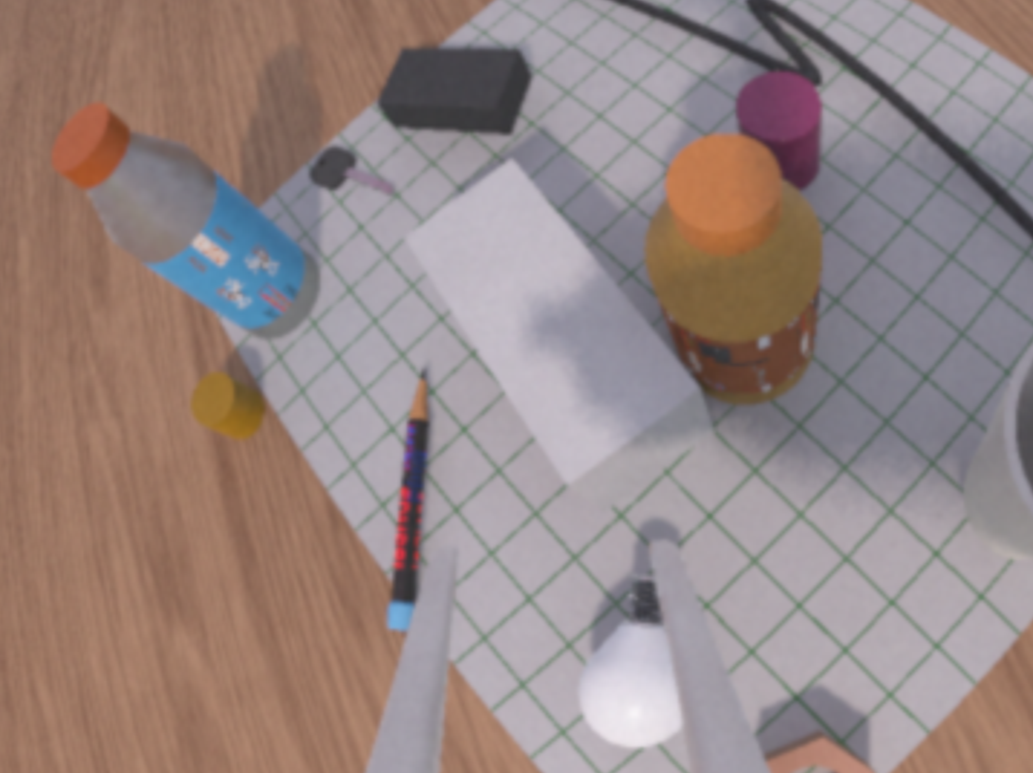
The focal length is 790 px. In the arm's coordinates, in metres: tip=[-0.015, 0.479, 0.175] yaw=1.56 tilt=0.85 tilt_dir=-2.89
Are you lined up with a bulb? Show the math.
Bulb: pixel (633, 676)
Where the gripper would land if lowered vertically: (648, 585)
Offset right in the picture ≈ -0.004 m
Offset up in the picture ≈ -0.029 m
Picture right, in the arm's axes = (cos(yaw), sin(yaw)) = (cos(1.56), sin(1.56)) = (0.011, 1.000)
Picture up, in the arm's axes = (-sin(yaw), cos(yaw)) = (-1.000, 0.011)
Move = offset right · picture right + offset up · picture up = -0.004 · (0.011, 1.000) + (-0.029) · (-1.000, 0.011) = (0.029, -0.004) m
Goal = tip + move = (-0.015, 0.479) + (0.029, -0.004) = (0.014, 0.475) m
Length of the move = √(0.029² + (-0.004)²) = 0.029 m
Lined up (within 0.02 m)? 0.029 ≥ 0.02, so no
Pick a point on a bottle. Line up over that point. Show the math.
Bottle: pixel (737, 269)
Where the gripper would land if lowered vertically: (648, 585)
Offset right in the picture ≈ 0.040 m
Offset up in the picture ≈ 0.075 m
Picture right, in the arm's axes = (cos(yaw), sin(yaw)) = (cos(1.56), sin(1.56)) = (0.011, 1.000)
Picture up, in the arm's axes = (-sin(yaw), cos(yaw)) = (-1.000, 0.011)
Move = offset right · picture right + offset up · picture up = 0.040 · (0.011, 1.000) + 0.075 · (-1.000, 0.011) = (-0.075, 0.041) m
Goal = tip + move = (-0.015, 0.479) + (-0.075, 0.041) = (-0.090, 0.520) m
Length of the move = √((-0.075)² + 0.041²) = 0.085 m
Lined up to begin with (within 0.02 m)? 0.085 ≥ 0.02, so no
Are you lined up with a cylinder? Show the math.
Cylinder: pixel (783, 122)
Where the gripper would land if lowered vertically: (648, 585)
Offset right in the picture ≈ 0.067 m
Offset up in the picture ≈ 0.160 m
Picture right, in the arm's axes = (cos(yaw), sin(yaw)) = (cos(1.56), sin(1.56)) = (0.011, 1.000)
Picture up, in the arm's axes = (-sin(yaw), cos(yaw)) = (-1.000, 0.011)
Move = offset right · picture right + offset up · picture up = 0.067 · (0.011, 1.000) + 0.160 · (-1.000, 0.011) = (-0.159, 0.069) m
Goal = tip + move = (-0.015, 0.479) + (-0.159, 0.069) = (-0.174, 0.548) m
Length of the move = √((-0.159)² + 0.069²) = 0.173 m
Lined up (within 0.02 m)? 0.173 ≥ 0.02, so no
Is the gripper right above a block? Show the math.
Block: pixel (561, 338)
Where the gripper would land if lowered vertically: (648, 585)
Offset right in the picture ≈ -0.019 m
Offset up in the picture ≈ 0.079 m
Picture right, in the arm's axes = (cos(yaw), sin(yaw)) = (cos(1.56), sin(1.56)) = (0.011, 1.000)
Picture up, in the arm's axes = (-sin(yaw), cos(yaw)) = (-1.000, 0.011)
Move = offset right · picture right + offset up · picture up = -0.019 · (0.011, 1.000) + 0.079 · (-1.000, 0.011) = (-0.079, -0.018) m
Goal = tip + move = (-0.015, 0.479) + (-0.079, -0.018) = (-0.094, 0.461) m
Length of the move = √((-0.079)² + (-0.018)²) = 0.081 m
Lined up (within 0.02 m)? 0.081 ≥ 0.02, so no
